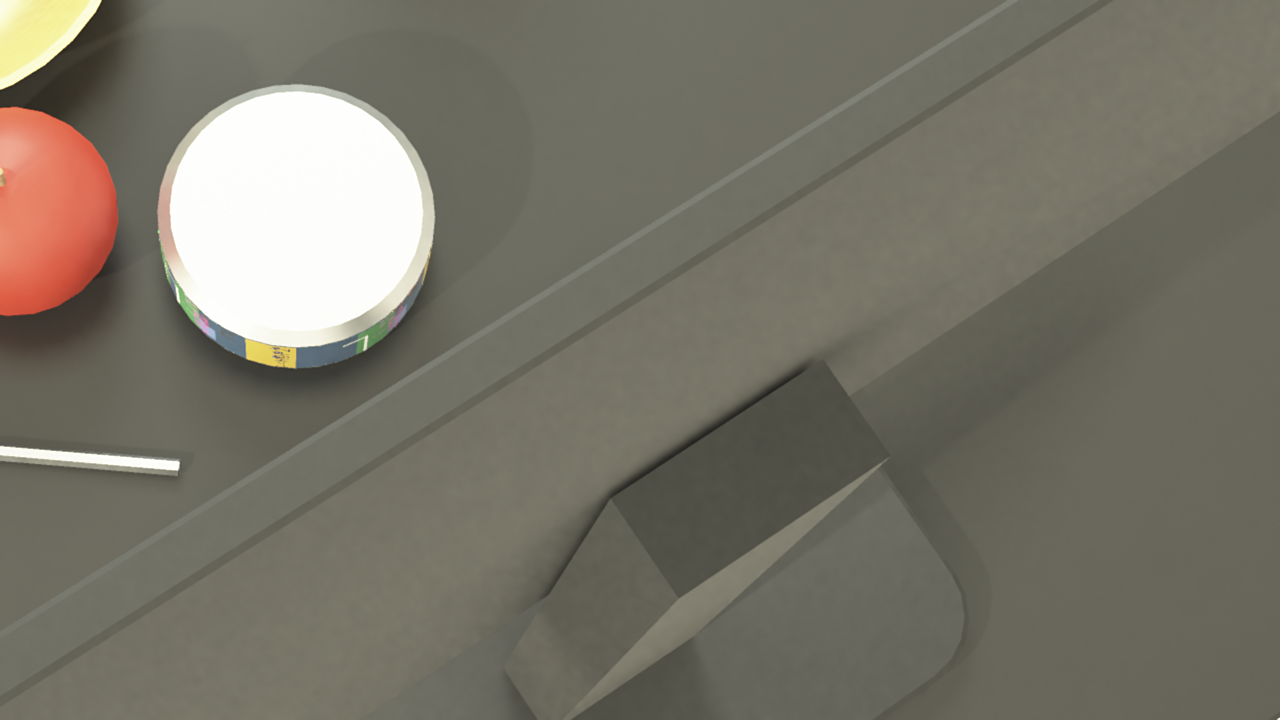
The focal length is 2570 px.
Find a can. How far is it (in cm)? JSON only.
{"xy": [295, 225], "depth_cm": 79.0}
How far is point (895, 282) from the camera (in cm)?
51.2
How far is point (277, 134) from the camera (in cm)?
79.6
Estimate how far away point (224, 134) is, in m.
0.794
